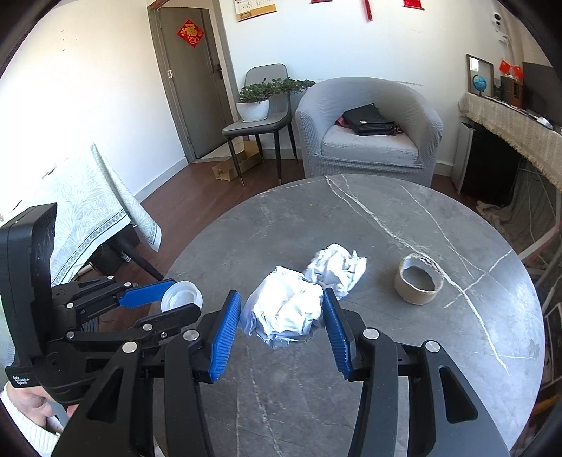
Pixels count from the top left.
- Work out how far the spot at pixel (358, 150) is from the camera's viewpoint. (in cm)
- 89.3 centimetres
- Estimate the camera's range to the spot at pixel (394, 129). (in cm)
- 93.6 centimetres
- Between the round grey marble-look table at (404, 218) and the grey side chair at (277, 121), what's closest to the camera?
- the round grey marble-look table
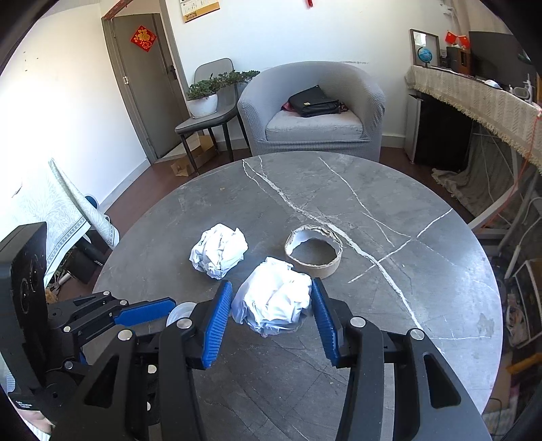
- Work out how far the crumpled paper ball at (276, 300) is from the camera's viewpoint. (in cm)
- 10.0 centimetres
- Estimate the camera's range to the counter at (423, 271). (in cm)
- 14.8 centimetres
- Between the spot at pixel (320, 53) and the spot at pixel (195, 379), what's closest to the camera?
- the spot at pixel (195, 379)
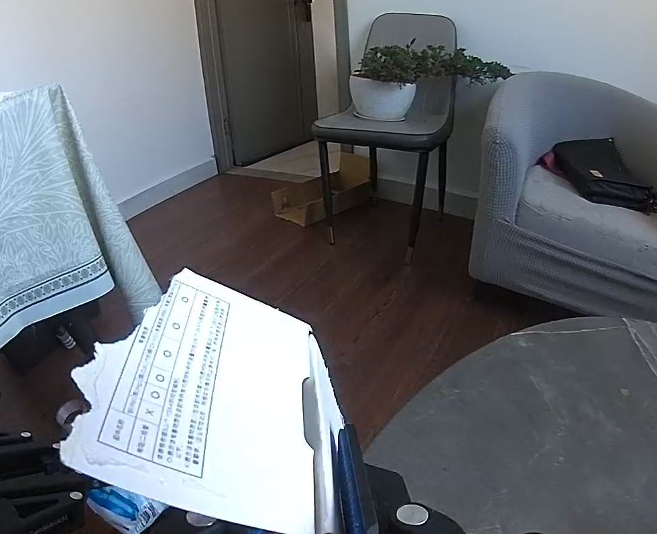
- Work out how far the plant at (388, 99) is from the camera's viewpoint. (in cm)
- 124.4 centimetres
- Estimate the camera's range to the round grey table at (609, 428). (in cm)
- 19.6 centimetres
- Between the torn white box at (214, 394) and the grey armchair at (596, 200), what's closest to the camera?
- the torn white box
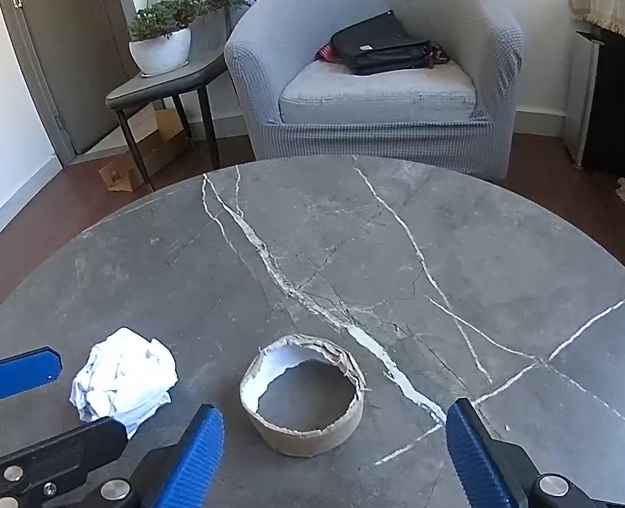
- Work out how far the tape core at (303, 406) is from the camera's viewpoint. (in cm)
- 16.7 centimetres
- Estimate the camera's range to the grey armchair at (381, 71). (in cm)
- 101.0 centimetres
- Between the spot at pixel (442, 264) and the paper ball at (124, 383), what's closest to the camera?
- the paper ball at (124, 383)
